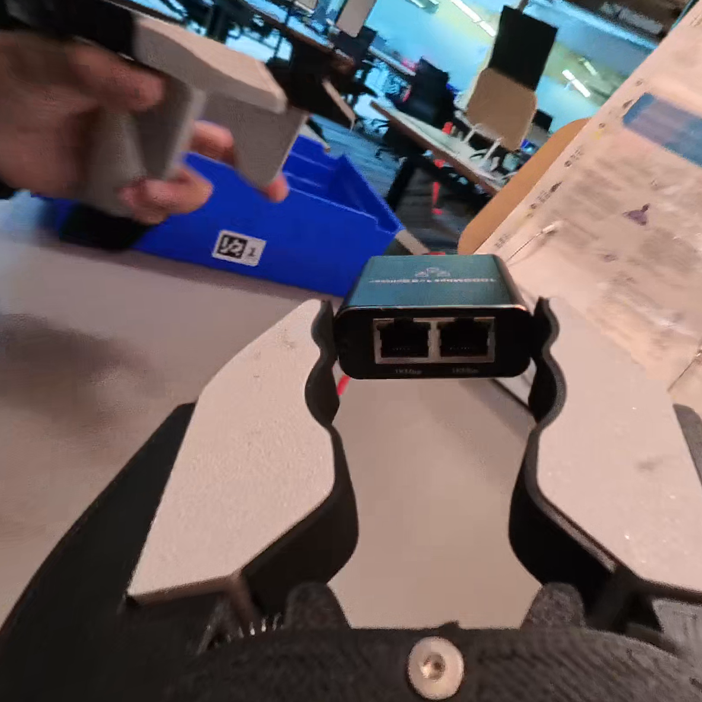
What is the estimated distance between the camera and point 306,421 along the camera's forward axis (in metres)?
0.090

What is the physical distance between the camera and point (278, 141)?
0.829 ft

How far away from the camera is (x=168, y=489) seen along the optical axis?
0.081 metres

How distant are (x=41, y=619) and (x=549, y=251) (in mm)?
497

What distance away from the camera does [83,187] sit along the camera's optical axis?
273 mm

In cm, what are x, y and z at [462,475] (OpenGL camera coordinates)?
(9.5, -10.0, -38.4)

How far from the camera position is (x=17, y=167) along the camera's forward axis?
0.268 metres

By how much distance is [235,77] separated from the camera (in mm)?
180

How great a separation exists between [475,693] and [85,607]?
0.048m

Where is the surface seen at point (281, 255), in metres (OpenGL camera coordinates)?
(-0.060, 0.095, -0.479)

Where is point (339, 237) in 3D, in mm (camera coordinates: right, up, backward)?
(-5, 114, -475)

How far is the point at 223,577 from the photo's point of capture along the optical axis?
67 mm

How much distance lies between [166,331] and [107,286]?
59mm

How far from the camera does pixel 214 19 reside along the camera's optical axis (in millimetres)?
3745

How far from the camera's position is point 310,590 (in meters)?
0.063
